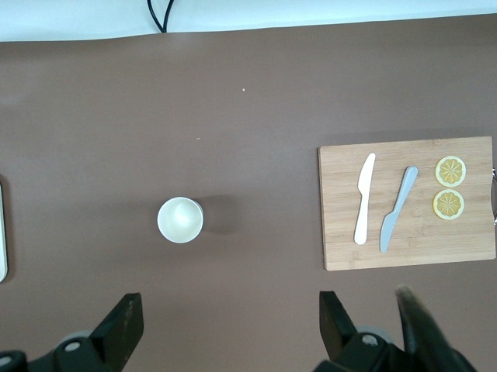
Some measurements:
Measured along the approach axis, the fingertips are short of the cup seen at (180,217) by 40 centimeters.
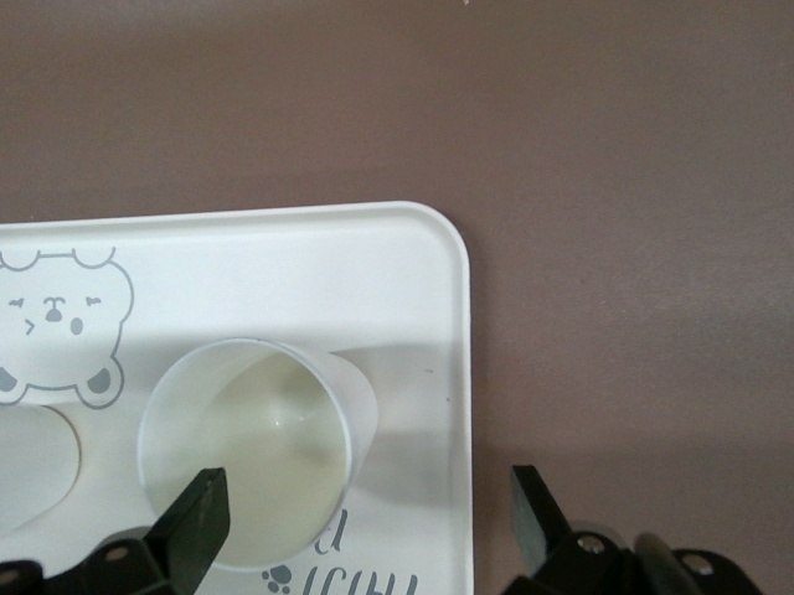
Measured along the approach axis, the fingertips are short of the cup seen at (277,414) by 7 centimeters.
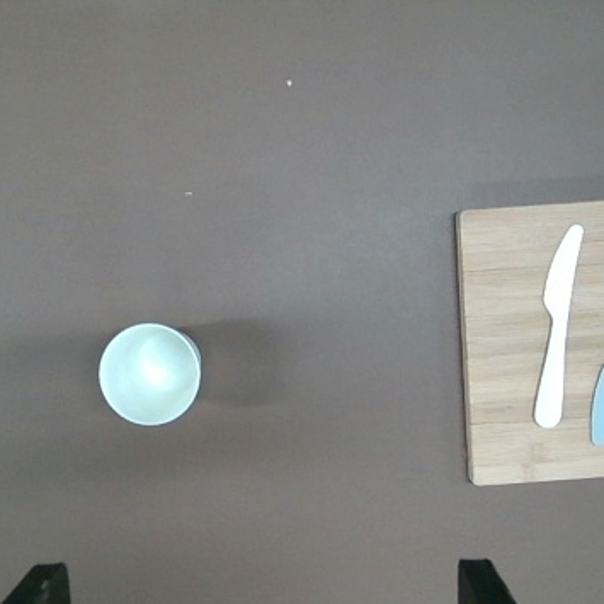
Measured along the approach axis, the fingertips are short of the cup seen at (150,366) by 40 centimeters.
